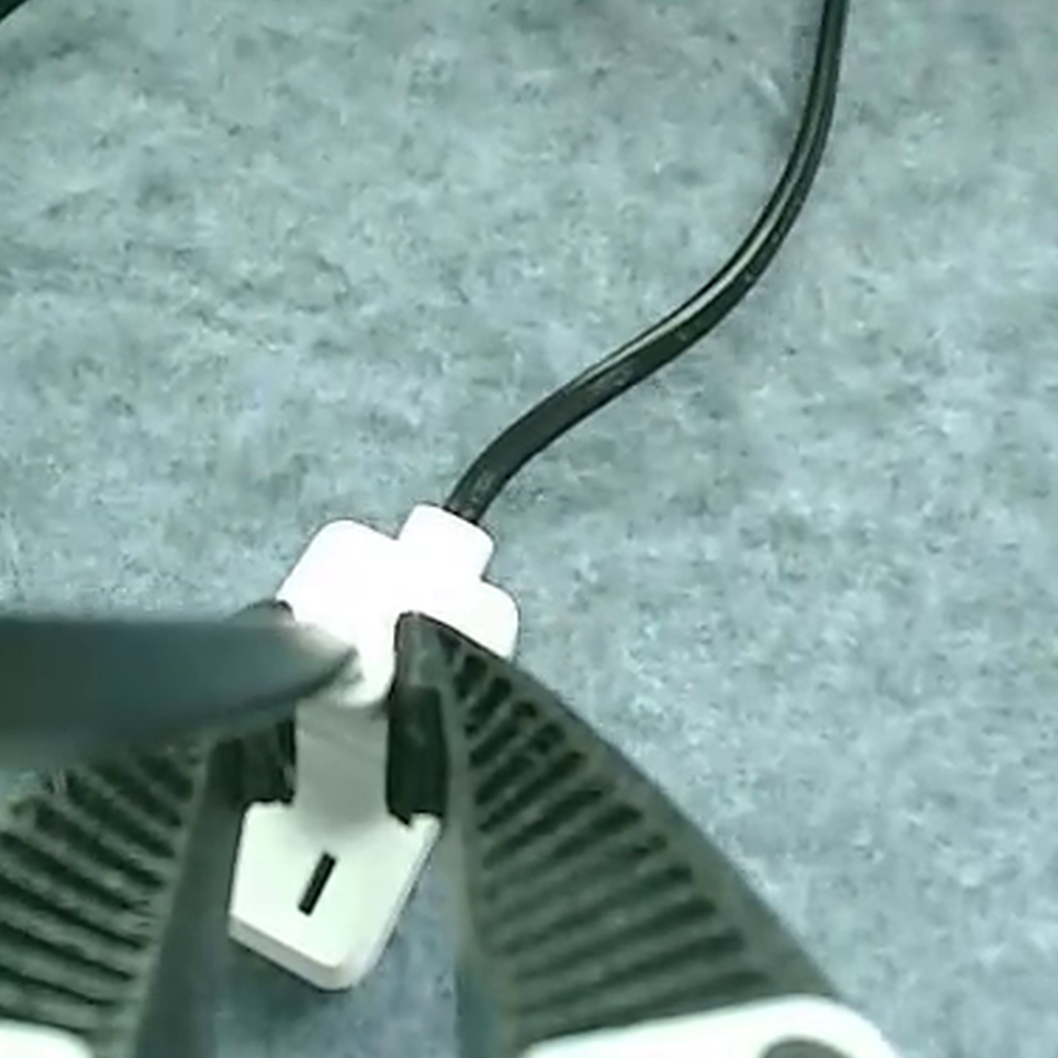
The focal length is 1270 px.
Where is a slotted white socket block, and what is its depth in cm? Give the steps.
Position in the image: (333, 865)
Edge pixels: (262, 952), (440, 511)
Size in pixels = sqrt((440 - 262)^2 + (952 - 511)^2) = 476 px
Real size: about 5.3 cm
Depth = focal length * real size / size in pixels = 1270 * 5.3 / 476 = 14.1 cm
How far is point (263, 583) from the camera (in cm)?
17.4
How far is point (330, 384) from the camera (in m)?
0.18
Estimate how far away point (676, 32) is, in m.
0.20
